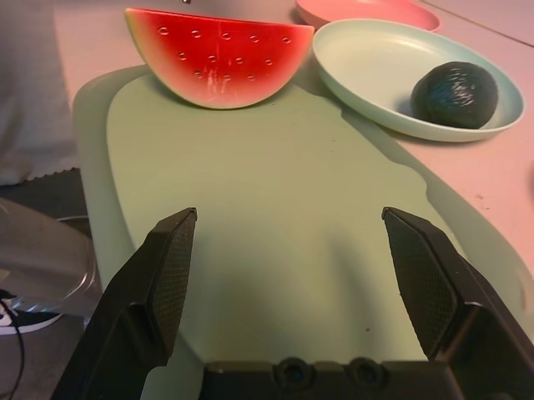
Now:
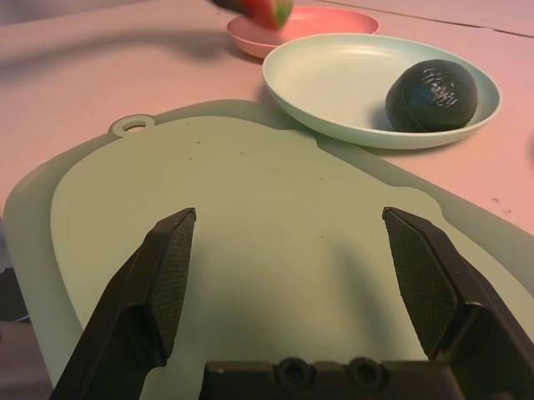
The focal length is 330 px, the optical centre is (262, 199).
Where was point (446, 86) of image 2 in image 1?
[467, 87]
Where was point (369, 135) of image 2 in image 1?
[389, 116]
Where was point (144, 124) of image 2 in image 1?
hidden
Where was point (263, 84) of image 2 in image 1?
[310, 52]
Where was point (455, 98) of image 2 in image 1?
[471, 100]
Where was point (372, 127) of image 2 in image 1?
[395, 109]
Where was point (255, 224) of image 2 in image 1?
[268, 161]
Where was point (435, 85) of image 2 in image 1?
[456, 84]
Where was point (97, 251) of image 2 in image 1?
[139, 149]
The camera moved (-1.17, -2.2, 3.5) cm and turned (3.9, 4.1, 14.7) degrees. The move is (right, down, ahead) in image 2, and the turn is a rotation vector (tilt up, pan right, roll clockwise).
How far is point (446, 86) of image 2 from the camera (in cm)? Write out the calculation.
Same point in image 1: (467, 87)
Lens distortion: small
Without the rotation = (467, 87) rotated by (-3.9, -4.1, -14.7) degrees = (402, 73)
Disparity in x = 402 - 446 = -44 px
Pixels from centre = 402 - 262 = 140 px
Depth = (focal length * move right - pixels from centre * move ahead) / disparity = (330 * (-1.17) - 140 * 3.5) / (-44) = (-386.1 - 490) / (-44) = -876.1 / (-44) = 19.9 cm
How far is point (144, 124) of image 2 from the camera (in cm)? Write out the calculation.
Same point in image 1: hidden, so can't triangulate
Depth ~ 26.7 cm
